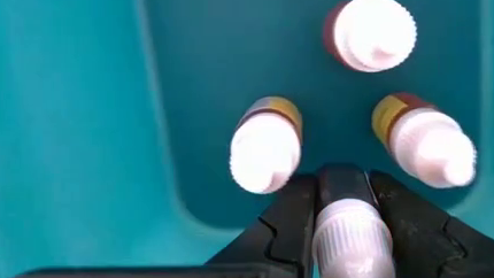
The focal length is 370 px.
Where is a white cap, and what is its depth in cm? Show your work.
Position in the image: (352, 239)
Edge pixels: (317, 263), (390, 256)
Size in the image = sqrt((390 - 317)^2 + (263 - 256)^2) = 73 px
True size ≈ 1.4 cm
Depth = focal length * true size / size in the image = 370 * 1.4 / 73 = 7.1 cm
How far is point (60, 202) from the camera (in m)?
0.085
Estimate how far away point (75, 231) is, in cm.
8.8
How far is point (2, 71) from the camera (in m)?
0.074
